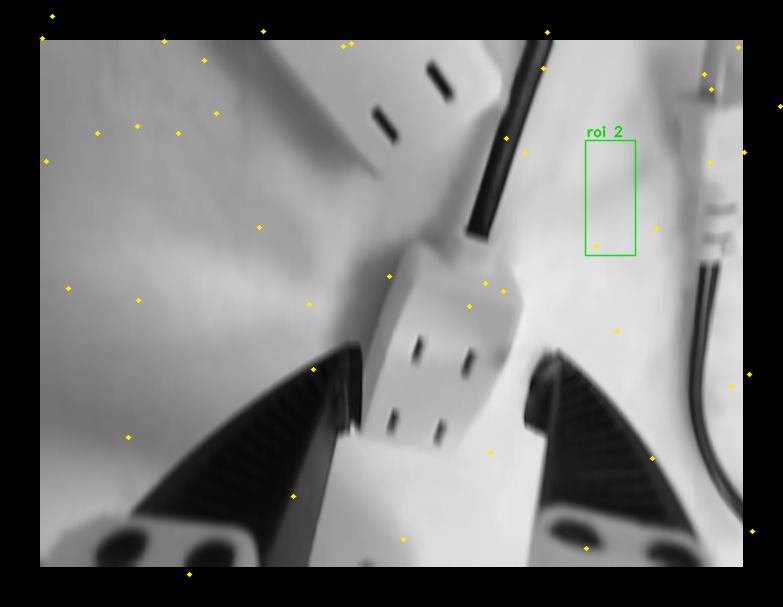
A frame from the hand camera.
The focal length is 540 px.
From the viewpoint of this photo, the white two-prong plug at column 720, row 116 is 111 millimetres away.
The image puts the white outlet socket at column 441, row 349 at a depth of 130 millimetres.
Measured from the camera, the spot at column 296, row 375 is 120 millimetres away.
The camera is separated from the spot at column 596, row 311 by 145 millimetres.
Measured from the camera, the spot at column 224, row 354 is 154 millimetres away.
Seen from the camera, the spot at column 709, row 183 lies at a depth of 121 millimetres.
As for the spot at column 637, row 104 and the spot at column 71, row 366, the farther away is the spot at column 71, row 366.
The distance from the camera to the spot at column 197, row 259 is 139 millimetres.
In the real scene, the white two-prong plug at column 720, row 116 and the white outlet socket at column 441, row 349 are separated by 76 millimetres, point to point.
